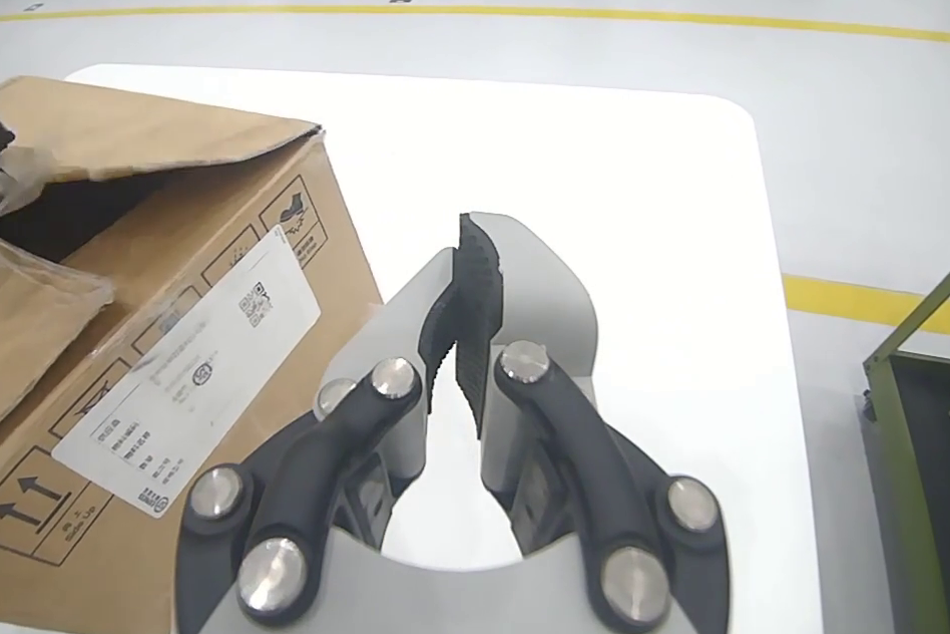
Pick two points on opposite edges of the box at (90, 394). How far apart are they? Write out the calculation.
Actual span ≈ 26.5 cm
Endpoints: (52, 628), (140, 95)
Apparent span = √((140 - 52)² + (628 - 95)²) = 540 px
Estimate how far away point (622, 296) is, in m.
0.356
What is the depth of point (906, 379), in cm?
75.6
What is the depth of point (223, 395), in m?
0.237
